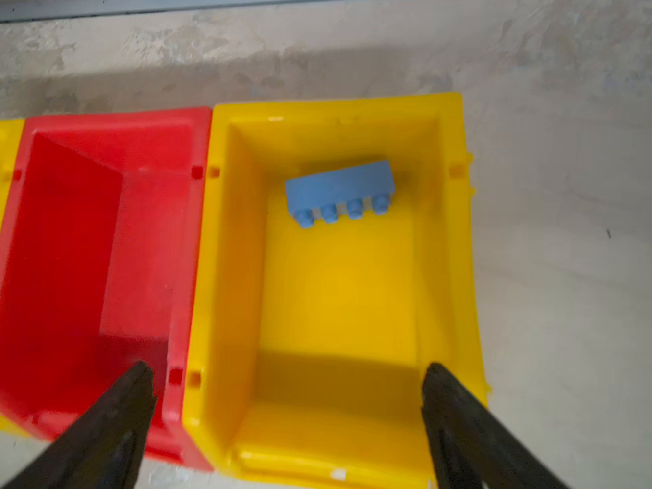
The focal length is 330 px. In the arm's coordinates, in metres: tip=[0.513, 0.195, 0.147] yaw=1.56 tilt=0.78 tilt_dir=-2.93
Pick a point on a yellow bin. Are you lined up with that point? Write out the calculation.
Yellow bin: pixel (329, 309)
Going straight down, the gripper lands at: (324, 345)
Gap right in the picture ~ 0.005 m
Gap up in the picture ~ 0.019 m
Picture right, in the arm's axes = (cos(yaw), sin(yaw)) = (cos(1.56), sin(1.56)) = (0.011, 1.000)
Picture up, in the arm's axes = (-sin(yaw), cos(yaw)) = (-1.000, 0.011)
Move = gap right * picture right + gap up * picture up = 0.005 * (0.011, 1.000) + 0.019 * (-1.000, 0.011) = (-0.019, 0.005) m
Goal = tip + move = (0.513, 0.195) + (-0.019, 0.005) = (0.494, 0.200) m
Length of the move = sqrt((-0.019)**2 + 0.005**2) = 0.01965 m
Lined up (within 0.02 m)? 0.01965 < 0.02, so yes
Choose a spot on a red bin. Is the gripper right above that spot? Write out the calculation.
Red bin: pixel (91, 285)
Going straight down, the gripper lands at: (324, 345)
Gap right in the picture ~ -0.159 m
Gap up in the picture ~ 0.036 m
Picture right, in the arm's axes = (cos(yaw), sin(yaw)) = (cos(1.56), sin(1.56)) = (0.011, 1.000)
Picture up, in the arm's axes = (-sin(yaw), cos(yaw)) = (-1.000, 0.011)
Move = gap right * picture right + gap up * picture up = -0.159 * (0.011, 1.000) + 0.036 * (-1.000, 0.011) = (-0.038, -0.159) m
Goal = tip + move = (0.513, 0.195) + (-0.038, -0.159) = (0.475, 0.036) m
Length of the move = sqrt((-0.038)**2 + (-0.159)**2) = 0.163 m
Lined up (within 0.02 m)? 0.163 >= 0.02, so no
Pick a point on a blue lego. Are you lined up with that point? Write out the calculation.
Blue lego: pixel (323, 191)
Going straight down, the gripper lands at: (324, 345)
Gap right in the picture ~ 0.006 m
Gap up in the picture ~ 0.082 m
Picture right, in the arm's axes = (cos(yaw), sin(yaw)) = (cos(1.56), sin(1.56)) = (0.011, 1.000)
Picture up, in the arm's axes = (-sin(yaw), cos(yaw)) = (-1.000, 0.011)
Move = gap right * picture right + gap up * picture up = 0.006 * (0.011, 1.000) + 0.082 * (-1.000, 0.011) = (-0.082, 0.007) m
Goal = tip + move = (0.513, 0.195) + (-0.082, 0.007) = (0.431, 0.202) m
Length of the move = sqrt((-0.082)**2 + 0.007**2) = 0.082 m
Lined up (within 0.02 m)? 0.082 >= 0.02, so no
